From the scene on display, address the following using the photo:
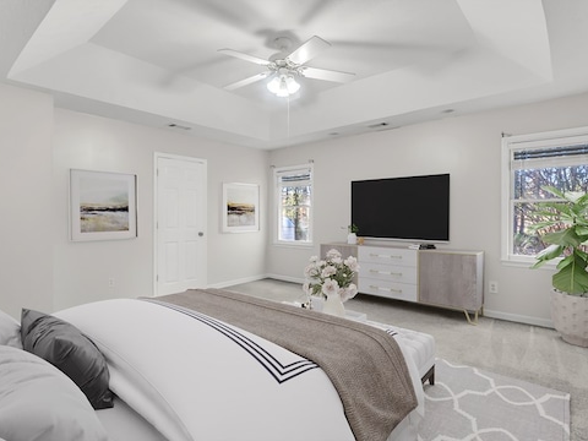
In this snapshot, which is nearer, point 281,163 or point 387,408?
point 387,408

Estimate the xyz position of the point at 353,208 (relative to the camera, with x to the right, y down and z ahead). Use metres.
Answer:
(0.88, -0.17, 5.32)

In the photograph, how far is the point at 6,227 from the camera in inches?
127

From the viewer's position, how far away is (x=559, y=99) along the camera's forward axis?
12.4 ft

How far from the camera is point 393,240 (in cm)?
495

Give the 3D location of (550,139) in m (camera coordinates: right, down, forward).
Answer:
(2.69, -0.85, 3.81)

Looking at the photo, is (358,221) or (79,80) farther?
(358,221)

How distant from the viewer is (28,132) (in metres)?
3.36

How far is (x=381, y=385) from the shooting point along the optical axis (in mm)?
1588

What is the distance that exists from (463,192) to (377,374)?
3395mm

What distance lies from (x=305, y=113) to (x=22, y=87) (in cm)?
328

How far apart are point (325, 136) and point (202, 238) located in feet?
7.91

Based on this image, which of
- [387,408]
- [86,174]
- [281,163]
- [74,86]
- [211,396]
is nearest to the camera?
[211,396]

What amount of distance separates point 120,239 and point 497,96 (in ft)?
15.0

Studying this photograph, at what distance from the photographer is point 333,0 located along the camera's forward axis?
8.85 feet

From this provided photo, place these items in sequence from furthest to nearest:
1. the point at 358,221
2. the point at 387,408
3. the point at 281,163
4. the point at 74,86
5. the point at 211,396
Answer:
the point at 281,163
the point at 358,221
the point at 74,86
the point at 387,408
the point at 211,396

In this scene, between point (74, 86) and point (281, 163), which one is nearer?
point (74, 86)

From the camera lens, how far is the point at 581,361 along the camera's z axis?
2.93 meters

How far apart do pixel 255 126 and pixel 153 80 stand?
166 cm

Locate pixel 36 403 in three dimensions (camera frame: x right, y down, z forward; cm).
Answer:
(-56, 40, 77)

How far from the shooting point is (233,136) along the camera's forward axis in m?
5.22

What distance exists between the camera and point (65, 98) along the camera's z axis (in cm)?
358

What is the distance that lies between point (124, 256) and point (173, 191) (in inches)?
43.9
